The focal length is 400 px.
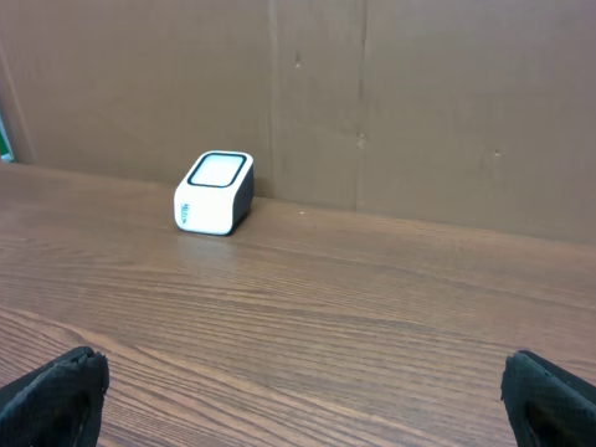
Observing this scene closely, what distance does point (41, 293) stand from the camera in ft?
1.48

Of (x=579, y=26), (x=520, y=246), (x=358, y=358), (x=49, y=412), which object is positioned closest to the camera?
(x=49, y=412)

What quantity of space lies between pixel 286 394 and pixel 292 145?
427 mm

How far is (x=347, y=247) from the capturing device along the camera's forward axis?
541mm

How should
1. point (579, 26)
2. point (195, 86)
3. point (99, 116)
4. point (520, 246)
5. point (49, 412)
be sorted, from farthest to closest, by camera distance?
point (99, 116), point (195, 86), point (520, 246), point (579, 26), point (49, 412)

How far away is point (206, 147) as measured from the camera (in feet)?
2.39

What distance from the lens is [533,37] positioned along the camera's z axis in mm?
474

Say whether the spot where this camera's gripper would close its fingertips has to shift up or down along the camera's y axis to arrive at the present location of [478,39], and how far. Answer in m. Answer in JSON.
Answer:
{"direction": "up", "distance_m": 0.268}

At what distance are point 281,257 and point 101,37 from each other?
551 millimetres

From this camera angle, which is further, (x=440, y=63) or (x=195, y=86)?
(x=195, y=86)

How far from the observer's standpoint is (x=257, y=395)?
320 millimetres

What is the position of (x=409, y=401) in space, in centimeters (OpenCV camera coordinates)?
(8.7, 13.9, 30.9)

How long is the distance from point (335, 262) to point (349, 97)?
25.1 centimetres

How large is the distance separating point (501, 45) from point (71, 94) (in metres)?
0.79

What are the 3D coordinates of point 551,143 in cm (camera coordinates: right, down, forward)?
(33.2, -10.5, 51.0)

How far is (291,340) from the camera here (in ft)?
1.23

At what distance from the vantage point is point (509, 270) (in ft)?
1.58

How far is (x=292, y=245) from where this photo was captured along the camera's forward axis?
54.7cm

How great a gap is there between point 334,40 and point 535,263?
40.2 centimetres

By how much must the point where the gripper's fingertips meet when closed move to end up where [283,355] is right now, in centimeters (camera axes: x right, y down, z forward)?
(-1.6, 8.3, 26.3)

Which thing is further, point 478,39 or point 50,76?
point 50,76

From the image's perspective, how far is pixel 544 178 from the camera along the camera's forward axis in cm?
53.0

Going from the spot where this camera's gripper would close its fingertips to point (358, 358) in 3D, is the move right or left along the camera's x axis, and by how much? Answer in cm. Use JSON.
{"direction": "right", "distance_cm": 5.0}

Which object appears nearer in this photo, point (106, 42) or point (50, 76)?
point (106, 42)

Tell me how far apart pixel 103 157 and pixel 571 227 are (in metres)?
0.86

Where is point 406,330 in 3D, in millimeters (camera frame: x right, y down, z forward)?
(105, 104, 385)

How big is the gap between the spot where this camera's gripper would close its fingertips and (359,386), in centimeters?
25.4
